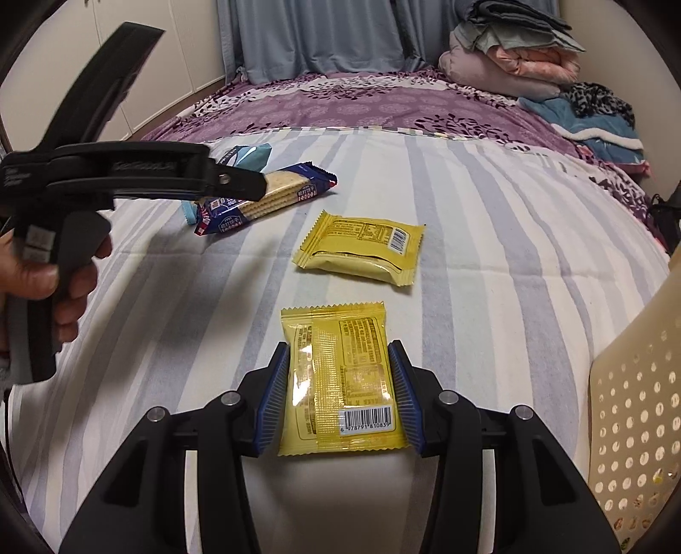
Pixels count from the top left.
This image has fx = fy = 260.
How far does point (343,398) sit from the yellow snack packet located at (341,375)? 10 mm
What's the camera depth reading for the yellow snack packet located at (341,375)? 105 mm
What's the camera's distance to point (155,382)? 124 mm
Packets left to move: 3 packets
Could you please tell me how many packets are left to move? There are 3 packets left to move.
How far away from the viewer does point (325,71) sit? 1023 mm
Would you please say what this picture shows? It shows a black gripper and several wrapped packets on a bed with a striped cover.
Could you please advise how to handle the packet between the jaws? Grip it gently, without crushing it.
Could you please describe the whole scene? A black gripper is holding a shiny wrapped packet above a bed with a striped cover, and more wrapped packets lie further back. A hand holds another black device at the left, and a pale basket with round holes stands at the right. Behind them are a purple patterned cover, folded fabrics and blue-grey curtains.
